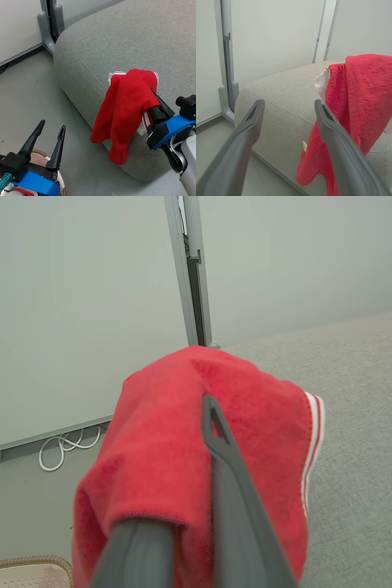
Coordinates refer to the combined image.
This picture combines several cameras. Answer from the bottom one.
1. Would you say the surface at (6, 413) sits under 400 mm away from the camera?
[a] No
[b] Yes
a
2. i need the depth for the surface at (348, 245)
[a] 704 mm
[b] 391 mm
a
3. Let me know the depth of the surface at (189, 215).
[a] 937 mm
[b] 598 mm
b
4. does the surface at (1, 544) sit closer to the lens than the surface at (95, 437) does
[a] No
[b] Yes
b
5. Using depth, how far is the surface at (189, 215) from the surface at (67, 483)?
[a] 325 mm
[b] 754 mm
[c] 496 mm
b
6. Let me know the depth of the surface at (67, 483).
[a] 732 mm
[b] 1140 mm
a
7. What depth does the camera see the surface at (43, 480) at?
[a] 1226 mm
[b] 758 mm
b
